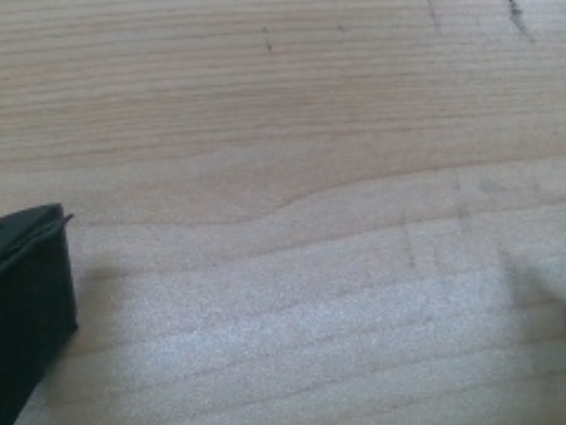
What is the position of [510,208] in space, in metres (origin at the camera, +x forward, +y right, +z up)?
(0.108, 0.048, 0.001)

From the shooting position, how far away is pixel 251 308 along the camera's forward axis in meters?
0.099

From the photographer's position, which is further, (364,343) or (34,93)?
(34,93)

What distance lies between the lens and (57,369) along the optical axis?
3.66 inches

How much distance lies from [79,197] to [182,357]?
4.1cm

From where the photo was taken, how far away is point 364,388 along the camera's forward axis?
3.66 inches

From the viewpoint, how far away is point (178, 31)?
0.415 feet

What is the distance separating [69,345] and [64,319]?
0.015 m

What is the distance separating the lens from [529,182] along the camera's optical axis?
0.111 m

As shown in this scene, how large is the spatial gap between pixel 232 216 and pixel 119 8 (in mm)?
66

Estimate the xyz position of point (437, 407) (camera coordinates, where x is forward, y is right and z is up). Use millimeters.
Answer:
(92, 27, -34)

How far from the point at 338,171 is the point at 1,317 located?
0.070 metres

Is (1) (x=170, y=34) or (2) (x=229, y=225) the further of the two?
(1) (x=170, y=34)

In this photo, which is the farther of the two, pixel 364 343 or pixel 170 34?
pixel 170 34

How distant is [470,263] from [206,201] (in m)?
0.055

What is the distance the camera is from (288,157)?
0.112 m

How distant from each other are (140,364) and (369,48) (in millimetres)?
89

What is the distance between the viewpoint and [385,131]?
11.6cm

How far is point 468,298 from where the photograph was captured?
10.0 centimetres

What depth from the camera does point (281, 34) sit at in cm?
12.7

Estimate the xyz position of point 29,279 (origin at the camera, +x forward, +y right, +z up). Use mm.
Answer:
(72, -36, -10)
